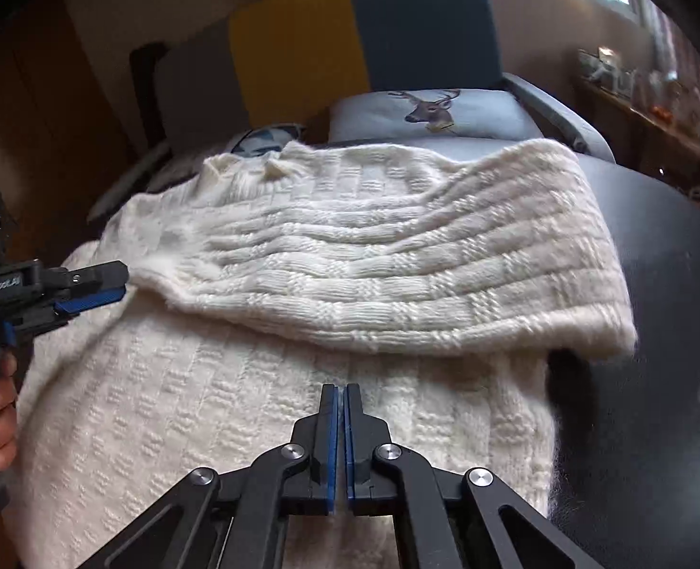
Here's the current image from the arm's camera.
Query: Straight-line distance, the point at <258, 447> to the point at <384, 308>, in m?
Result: about 0.081 metres
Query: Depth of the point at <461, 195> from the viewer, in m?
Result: about 0.157 metres
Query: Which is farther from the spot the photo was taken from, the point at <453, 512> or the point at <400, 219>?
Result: the point at <400, 219>
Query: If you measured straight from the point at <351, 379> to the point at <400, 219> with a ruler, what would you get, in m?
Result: about 0.098 metres
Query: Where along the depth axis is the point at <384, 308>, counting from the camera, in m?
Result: about 0.130 metres
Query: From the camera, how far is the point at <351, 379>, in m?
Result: about 0.121 metres
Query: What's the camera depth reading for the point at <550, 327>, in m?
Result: about 0.097 metres
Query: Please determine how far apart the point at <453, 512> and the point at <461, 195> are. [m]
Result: about 0.154 metres
